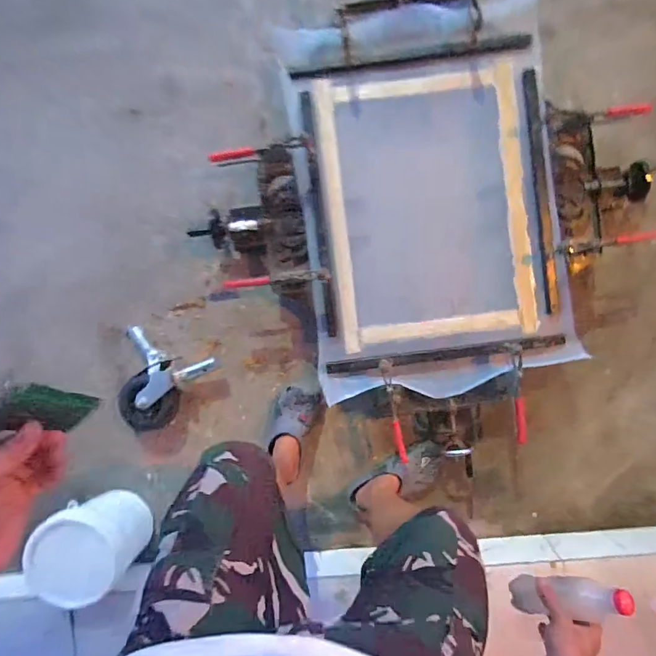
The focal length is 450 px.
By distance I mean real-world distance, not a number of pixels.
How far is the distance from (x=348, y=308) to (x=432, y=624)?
2.443 feet

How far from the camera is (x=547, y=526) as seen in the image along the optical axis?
123.0 cm

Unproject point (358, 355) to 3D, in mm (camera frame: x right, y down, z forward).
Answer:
(84, 71, 1154)

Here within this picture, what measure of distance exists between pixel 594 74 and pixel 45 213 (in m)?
1.607

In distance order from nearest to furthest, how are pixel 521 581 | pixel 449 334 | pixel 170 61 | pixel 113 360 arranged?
pixel 521 581 < pixel 449 334 < pixel 113 360 < pixel 170 61

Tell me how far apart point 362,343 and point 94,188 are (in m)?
0.996

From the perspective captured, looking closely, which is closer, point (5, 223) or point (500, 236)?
point (500, 236)

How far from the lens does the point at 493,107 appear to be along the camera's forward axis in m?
1.114

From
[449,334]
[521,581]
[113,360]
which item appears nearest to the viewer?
[521,581]

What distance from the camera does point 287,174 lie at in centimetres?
119.2

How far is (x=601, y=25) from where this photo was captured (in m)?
1.165

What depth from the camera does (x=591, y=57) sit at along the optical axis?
1189mm

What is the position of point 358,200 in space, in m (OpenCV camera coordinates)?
(0.085, -0.327, 1.174)

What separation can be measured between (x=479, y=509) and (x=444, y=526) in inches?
25.10

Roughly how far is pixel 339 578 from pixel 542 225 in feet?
3.341

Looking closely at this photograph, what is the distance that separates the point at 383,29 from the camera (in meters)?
1.097

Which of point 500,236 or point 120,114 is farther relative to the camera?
point 120,114

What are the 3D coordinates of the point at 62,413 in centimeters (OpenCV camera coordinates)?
(-23.4, 7.7, 42.4)

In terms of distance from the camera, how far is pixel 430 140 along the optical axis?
115.3 centimetres

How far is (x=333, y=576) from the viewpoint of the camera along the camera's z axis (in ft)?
3.640

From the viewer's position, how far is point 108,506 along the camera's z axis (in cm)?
124.6

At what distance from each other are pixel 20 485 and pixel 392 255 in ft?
3.151

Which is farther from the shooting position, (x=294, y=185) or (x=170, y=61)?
(x=170, y=61)
